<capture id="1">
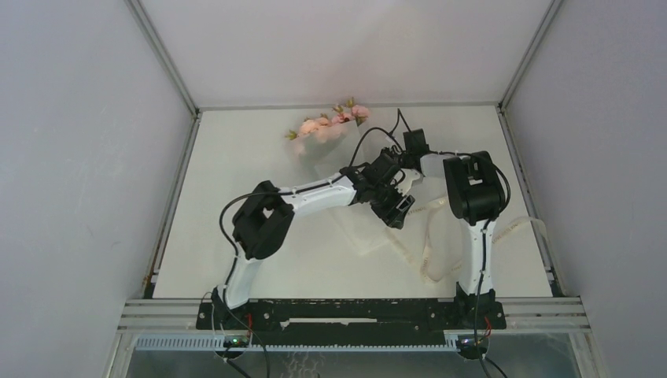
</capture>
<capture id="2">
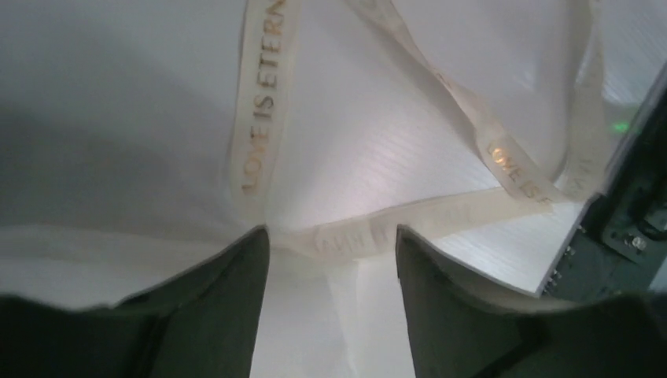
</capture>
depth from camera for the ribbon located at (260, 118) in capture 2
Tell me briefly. 17.3 centimeters.
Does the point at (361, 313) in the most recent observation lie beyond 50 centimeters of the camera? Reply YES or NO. NO
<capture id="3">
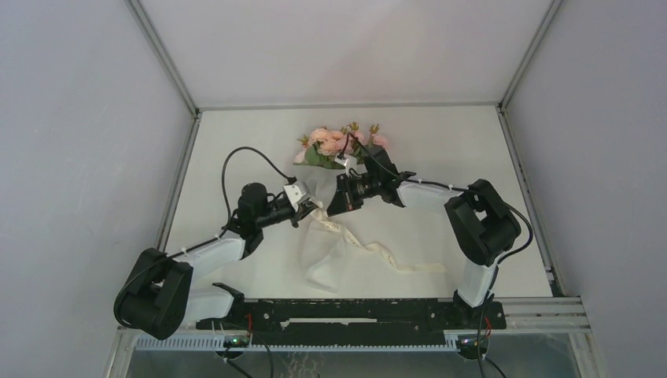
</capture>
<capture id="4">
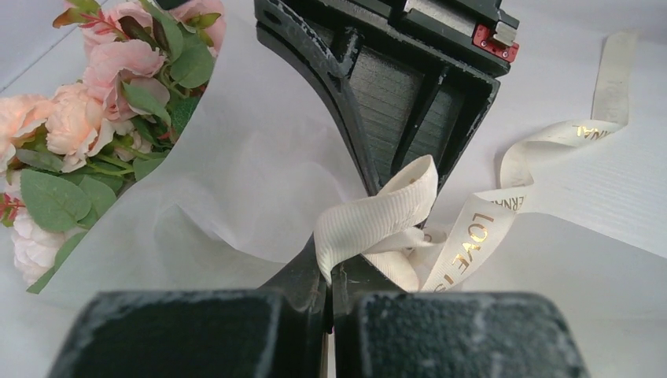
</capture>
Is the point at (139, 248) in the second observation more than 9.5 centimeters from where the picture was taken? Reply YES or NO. YES
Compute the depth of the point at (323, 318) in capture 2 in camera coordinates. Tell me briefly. 21.2 centimeters, roughly.
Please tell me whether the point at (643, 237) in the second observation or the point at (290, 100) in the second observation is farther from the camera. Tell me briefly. The point at (643, 237) in the second observation is the more distant one.
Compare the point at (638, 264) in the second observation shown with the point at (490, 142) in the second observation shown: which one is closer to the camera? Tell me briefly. The point at (490, 142) in the second observation shown is closer.
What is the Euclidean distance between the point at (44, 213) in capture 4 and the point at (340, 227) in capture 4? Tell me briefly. Close to 25.2 centimeters.
